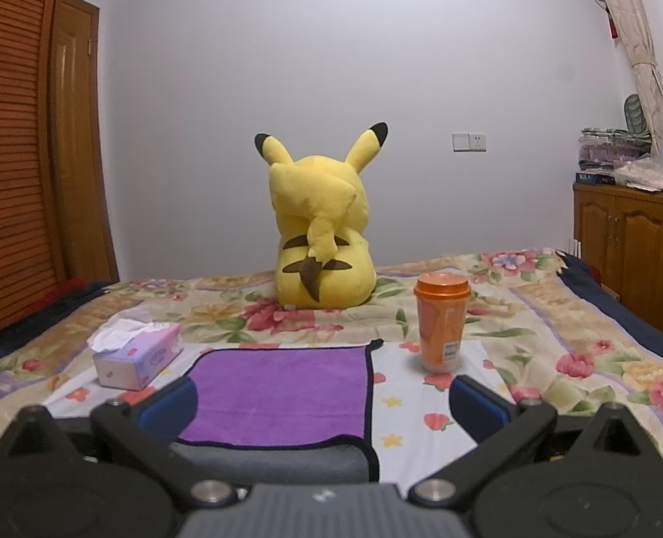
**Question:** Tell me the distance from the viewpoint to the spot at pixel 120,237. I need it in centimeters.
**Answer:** 197.3 cm

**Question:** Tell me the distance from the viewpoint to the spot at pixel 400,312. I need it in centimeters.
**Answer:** 80.5 cm

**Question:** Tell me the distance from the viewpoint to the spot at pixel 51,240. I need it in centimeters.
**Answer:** 91.1 cm

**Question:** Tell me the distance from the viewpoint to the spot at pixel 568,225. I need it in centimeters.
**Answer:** 174.5 cm

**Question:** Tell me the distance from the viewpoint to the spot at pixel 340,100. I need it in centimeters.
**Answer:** 171.9 cm

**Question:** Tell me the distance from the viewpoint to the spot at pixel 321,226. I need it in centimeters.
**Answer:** 80.8 cm

